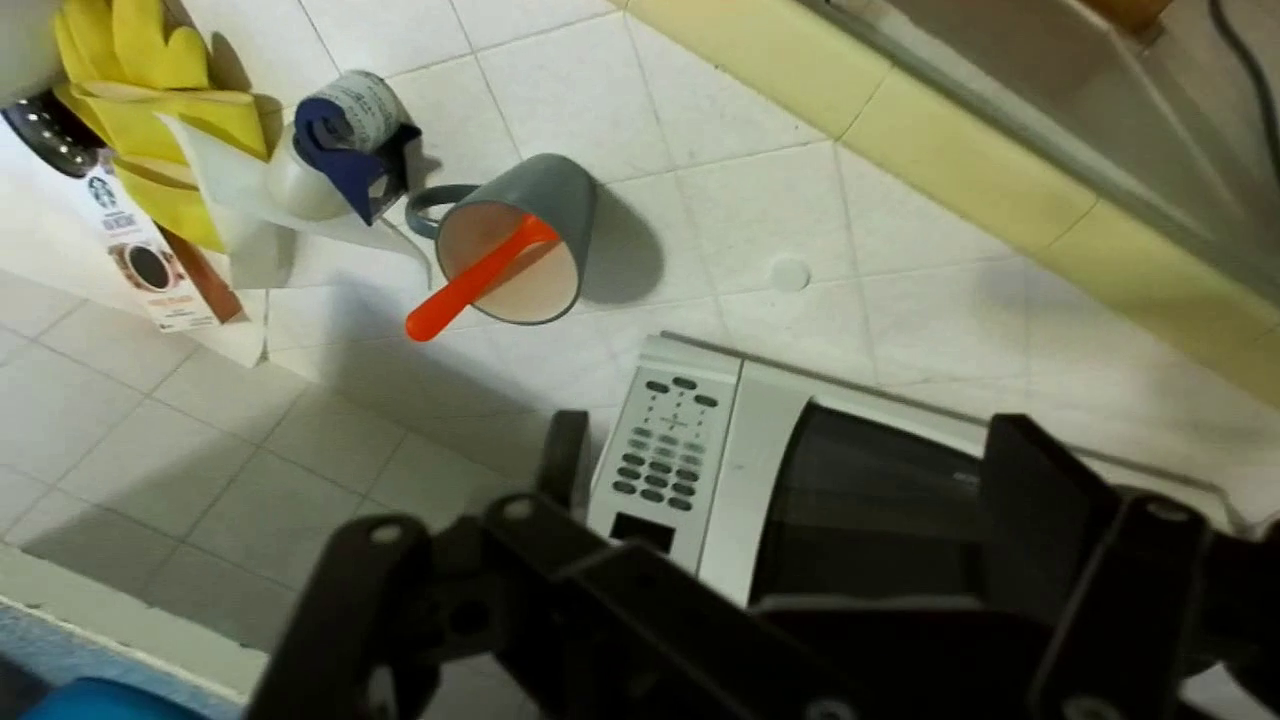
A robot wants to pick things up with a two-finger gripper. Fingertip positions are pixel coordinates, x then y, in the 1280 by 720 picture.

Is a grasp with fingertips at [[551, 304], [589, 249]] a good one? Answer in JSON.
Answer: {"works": false, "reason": "finger_hits_object"}

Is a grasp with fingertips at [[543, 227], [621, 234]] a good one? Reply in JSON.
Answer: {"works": true}

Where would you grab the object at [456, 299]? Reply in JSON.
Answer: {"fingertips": [[390, 291], [496, 324]]}

